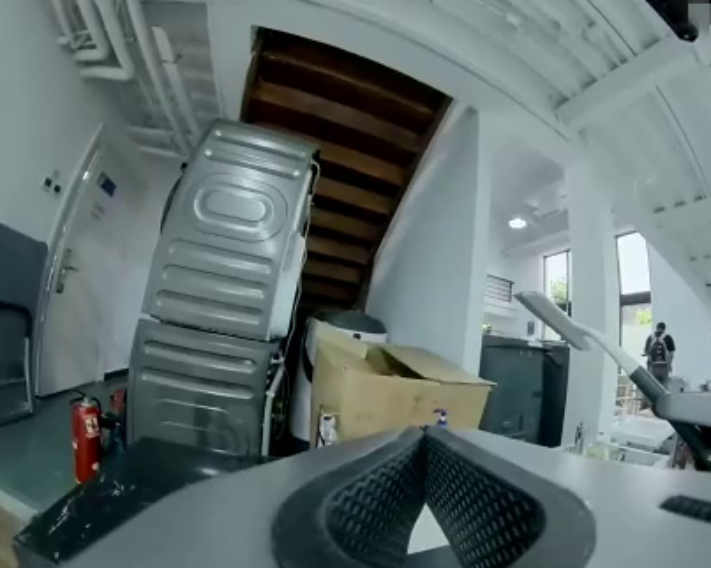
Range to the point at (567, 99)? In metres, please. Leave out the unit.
1.234
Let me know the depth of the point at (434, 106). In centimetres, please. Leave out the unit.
153.0
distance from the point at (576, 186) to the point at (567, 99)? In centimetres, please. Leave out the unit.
61.3
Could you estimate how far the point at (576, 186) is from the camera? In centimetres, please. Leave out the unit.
140.7
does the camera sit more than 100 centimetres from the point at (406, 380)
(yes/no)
no
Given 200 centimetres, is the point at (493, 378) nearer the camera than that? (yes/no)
yes
